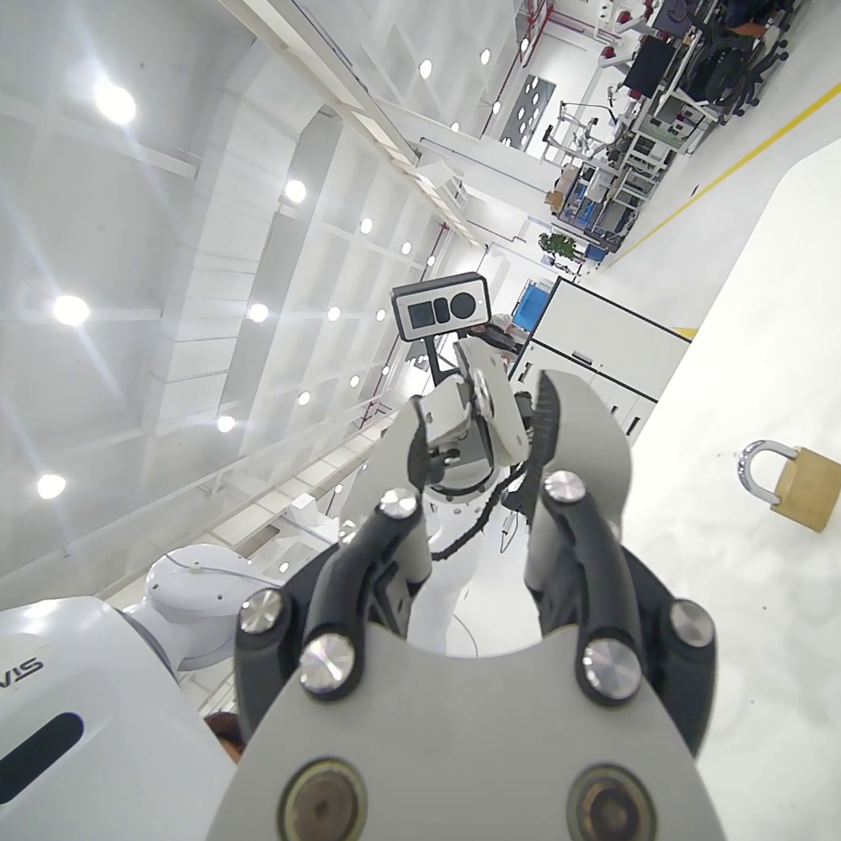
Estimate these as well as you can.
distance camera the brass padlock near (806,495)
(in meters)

0.222 m

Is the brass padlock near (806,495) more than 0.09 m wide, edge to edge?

no

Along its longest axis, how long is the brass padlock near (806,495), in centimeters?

6.2 cm

